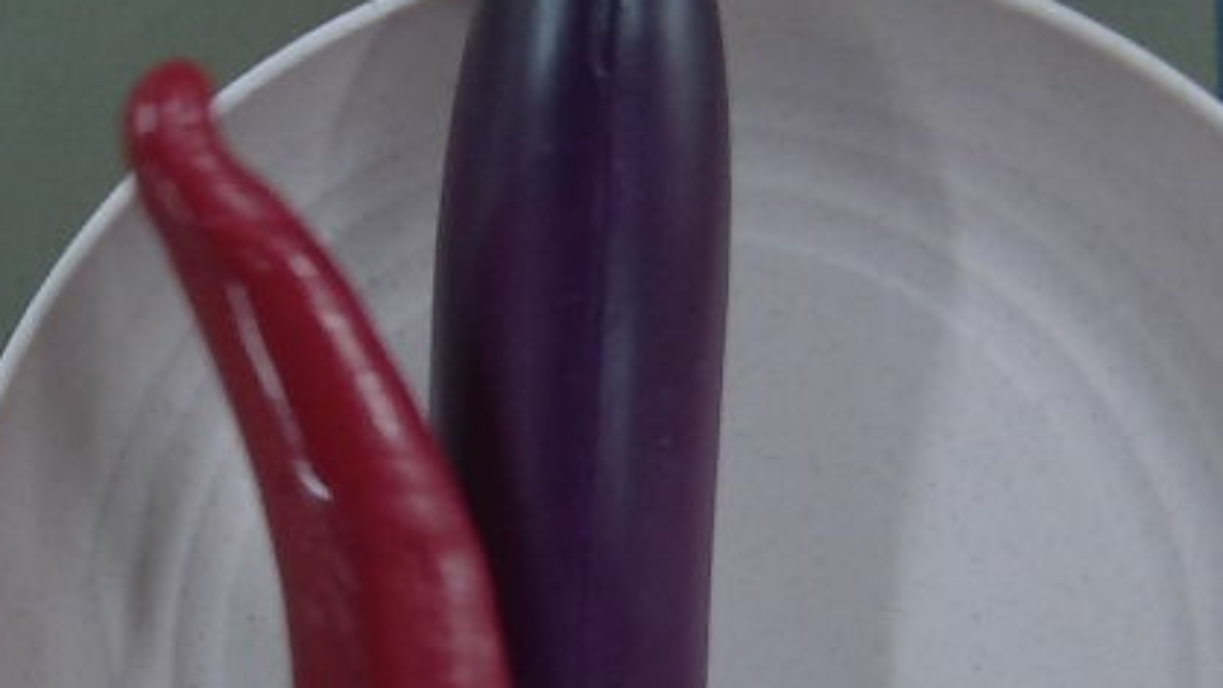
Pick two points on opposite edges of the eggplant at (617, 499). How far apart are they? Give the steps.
Real span ≈ 3.2 cm
Opposite edges: (467, 492), (712, 505)
Apparent span = √((712 - 467)² + (505 - 492)²) = 245 px
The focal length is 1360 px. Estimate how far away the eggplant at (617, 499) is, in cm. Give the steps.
Depth = focal length · real span / apparent span = 1360 · 3.2 / 245 = 17.8 cm
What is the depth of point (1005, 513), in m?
0.208
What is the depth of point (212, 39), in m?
0.226
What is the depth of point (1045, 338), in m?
0.206
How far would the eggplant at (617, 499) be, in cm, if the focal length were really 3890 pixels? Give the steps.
Depth = focal length · real span / apparent span = 3890 · 3.2 / 245 = 50.8 cm
